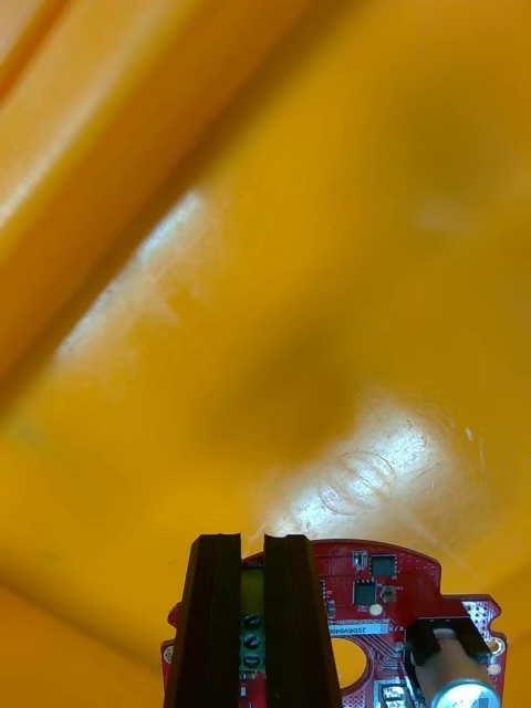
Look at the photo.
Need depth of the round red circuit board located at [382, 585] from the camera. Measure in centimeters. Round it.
11 cm.
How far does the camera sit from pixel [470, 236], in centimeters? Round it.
Around 15 cm.
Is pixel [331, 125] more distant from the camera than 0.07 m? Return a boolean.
true
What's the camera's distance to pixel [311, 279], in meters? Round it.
Looks like 0.15 m.
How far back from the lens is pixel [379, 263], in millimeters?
Looks like 148 mm.
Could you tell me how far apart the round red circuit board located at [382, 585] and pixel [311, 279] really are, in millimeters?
That's roughly 93 mm.
